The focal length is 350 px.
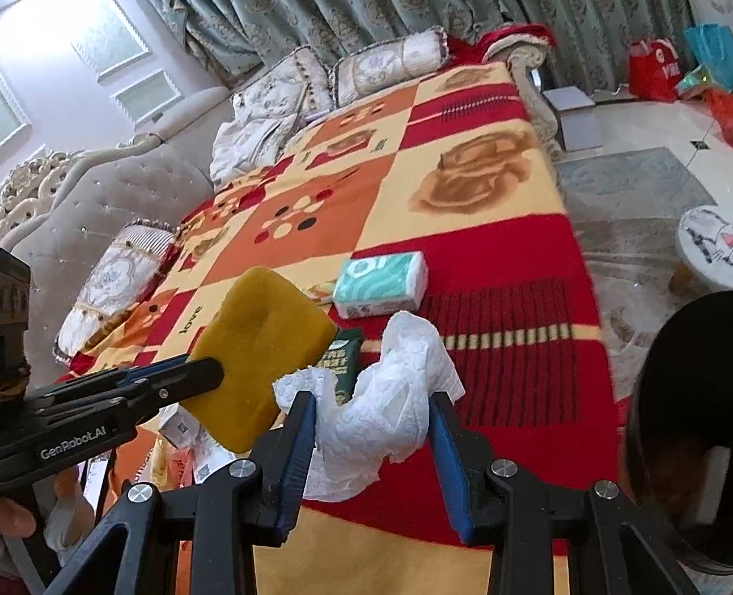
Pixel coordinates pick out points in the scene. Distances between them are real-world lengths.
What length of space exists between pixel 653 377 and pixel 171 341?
0.58 metres

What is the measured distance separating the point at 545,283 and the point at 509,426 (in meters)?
0.11

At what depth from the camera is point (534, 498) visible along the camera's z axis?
61 mm

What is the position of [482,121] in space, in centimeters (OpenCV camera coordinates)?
(18.7, -28.7, 49.4)

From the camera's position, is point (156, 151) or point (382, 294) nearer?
point (382, 294)

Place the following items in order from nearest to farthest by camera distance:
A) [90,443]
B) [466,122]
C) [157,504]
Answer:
[157,504], [90,443], [466,122]

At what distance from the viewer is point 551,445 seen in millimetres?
161

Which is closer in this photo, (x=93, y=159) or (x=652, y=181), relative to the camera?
(x=652, y=181)

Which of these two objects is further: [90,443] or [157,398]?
[157,398]

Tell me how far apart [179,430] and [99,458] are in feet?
0.95

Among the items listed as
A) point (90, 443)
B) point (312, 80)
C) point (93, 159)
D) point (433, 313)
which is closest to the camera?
point (90, 443)

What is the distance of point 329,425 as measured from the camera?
0.390ft

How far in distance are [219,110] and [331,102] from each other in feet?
2.54

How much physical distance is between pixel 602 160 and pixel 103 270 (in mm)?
1898

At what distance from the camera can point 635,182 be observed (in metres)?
0.88

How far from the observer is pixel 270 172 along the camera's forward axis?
888 millimetres

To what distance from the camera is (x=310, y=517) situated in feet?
0.64

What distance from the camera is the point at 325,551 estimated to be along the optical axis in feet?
0.57

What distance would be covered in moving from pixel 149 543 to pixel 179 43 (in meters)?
2.79

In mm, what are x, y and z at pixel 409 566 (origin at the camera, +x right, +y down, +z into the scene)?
(24, 146, 148)

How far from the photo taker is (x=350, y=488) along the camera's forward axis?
121mm

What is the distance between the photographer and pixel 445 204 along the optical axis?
1.217 ft

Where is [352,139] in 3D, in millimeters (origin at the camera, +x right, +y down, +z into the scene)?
(-30, -354, 729)
